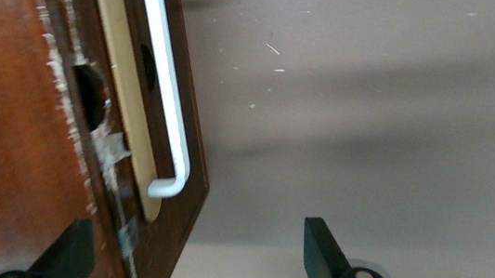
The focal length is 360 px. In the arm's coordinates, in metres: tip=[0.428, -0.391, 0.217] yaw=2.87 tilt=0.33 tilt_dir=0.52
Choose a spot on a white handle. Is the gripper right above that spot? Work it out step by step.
White handle: at (161, 187)
Where the gripper would land: (262, 86)
Gap right in the image ≈ -0.045 m
Gap up in the image ≈ -0.020 m
Image right, in the arm's axes = (cos(yaw), sin(yaw)) = (cos(2.87), sin(2.87)) = (-0.963, 0.268)
Image up, in the arm's axes = (-sin(yaw), cos(yaw)) = (-0.268, -0.963)
Move = gap right × image right + gap up × image up = -0.045 × (-0.963, 0.268) + (-0.020) × (-0.268, -0.963) = (0.049, 0.007) m
Goal = tip + move = (0.428, -0.391) + (0.049, 0.007) = (0.477, -0.384) m
Length of the move = √(0.049² + 0.007²) = 0.049 m
Lined up (within 0.02 m)? 0.049 ≥ 0.02, so no
